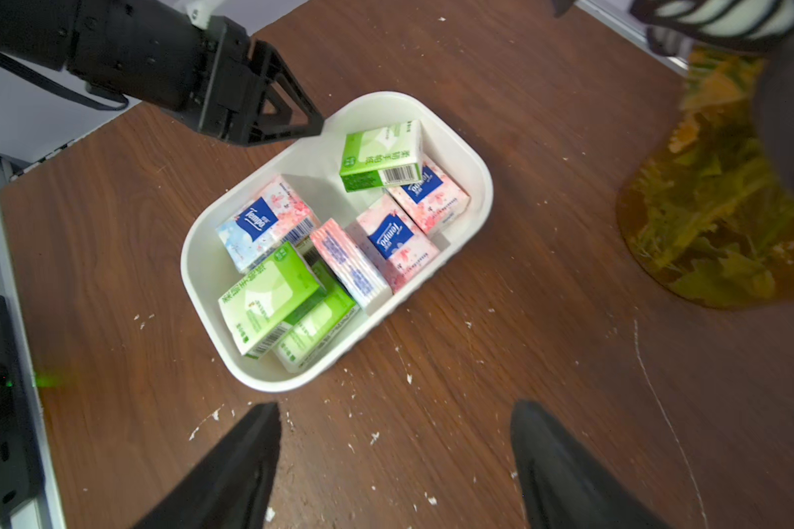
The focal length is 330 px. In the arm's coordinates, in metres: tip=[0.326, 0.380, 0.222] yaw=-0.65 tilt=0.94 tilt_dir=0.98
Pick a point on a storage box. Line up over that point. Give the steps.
Storage box: pixel (272, 383)
Going straight down, the gripper lands at: (407, 420)
Offset right in the picture ≈ -0.091 m
Offset up in the picture ≈ 0.021 m
Picture right, in the arm's axes = (cos(yaw), sin(yaw)) = (cos(-0.65), sin(-0.65)) = (0.796, -0.605)
Picture up, in the arm's axes = (-sin(yaw), cos(yaw)) = (0.605, 0.796)
Move = offset right × picture right + offset up × picture up = -0.091 × (0.796, -0.605) + 0.021 × (0.605, 0.796) = (-0.060, 0.072) m
New position = tip + move = (0.326, 0.380) + (-0.060, 0.072) = (0.266, 0.452) m
Distance to move = √((-0.060)² + 0.072²) = 0.094 m
Lined up before moving (within 0.02 m)? 0.094 ≥ 0.02, so no
